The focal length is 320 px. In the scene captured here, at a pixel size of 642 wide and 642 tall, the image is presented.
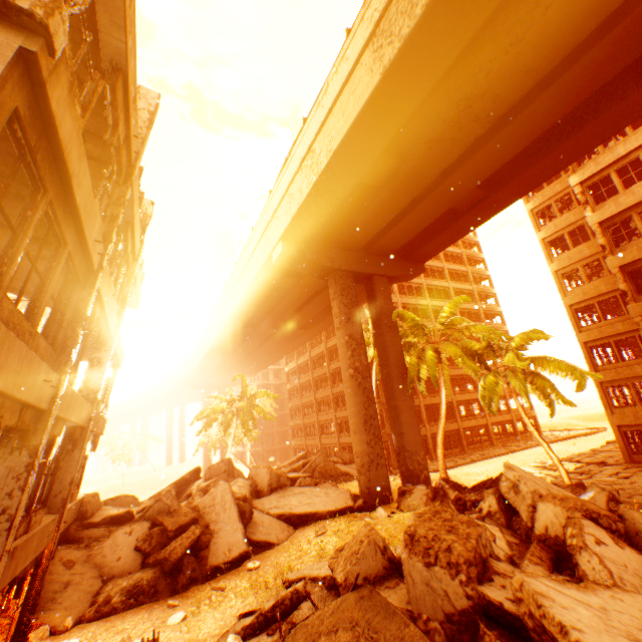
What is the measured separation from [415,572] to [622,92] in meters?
18.5

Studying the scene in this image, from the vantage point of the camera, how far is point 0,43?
10.1 feet

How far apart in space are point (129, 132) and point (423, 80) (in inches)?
377

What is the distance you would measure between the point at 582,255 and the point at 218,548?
29.9 metres

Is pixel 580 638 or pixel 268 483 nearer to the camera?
pixel 580 638

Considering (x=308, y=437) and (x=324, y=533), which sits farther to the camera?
(x=308, y=437)

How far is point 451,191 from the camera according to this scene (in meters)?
16.8

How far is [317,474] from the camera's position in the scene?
77.7ft

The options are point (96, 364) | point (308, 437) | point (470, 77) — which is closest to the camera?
point (96, 364)

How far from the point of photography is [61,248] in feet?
18.0

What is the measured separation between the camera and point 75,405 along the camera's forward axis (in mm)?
8055

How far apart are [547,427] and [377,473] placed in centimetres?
5449

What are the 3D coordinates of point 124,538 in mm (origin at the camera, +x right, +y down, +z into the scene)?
(-6825, 7558, 11172)

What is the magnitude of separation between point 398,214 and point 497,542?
16270 mm

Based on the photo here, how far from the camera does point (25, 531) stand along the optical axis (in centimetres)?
675

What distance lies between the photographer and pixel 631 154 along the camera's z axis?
18375mm

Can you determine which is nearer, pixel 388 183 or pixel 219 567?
pixel 219 567

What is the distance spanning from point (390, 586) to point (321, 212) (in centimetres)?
1545

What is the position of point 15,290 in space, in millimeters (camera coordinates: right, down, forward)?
(-8155, -817, 8570)

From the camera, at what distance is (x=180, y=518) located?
11.8 m

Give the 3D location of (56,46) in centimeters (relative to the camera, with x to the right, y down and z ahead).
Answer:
(-281, -292, 341)

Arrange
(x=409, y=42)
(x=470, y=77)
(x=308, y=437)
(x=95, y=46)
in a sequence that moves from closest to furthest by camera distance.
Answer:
(x=95, y=46) < (x=409, y=42) < (x=470, y=77) < (x=308, y=437)

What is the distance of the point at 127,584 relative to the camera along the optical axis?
31.3ft
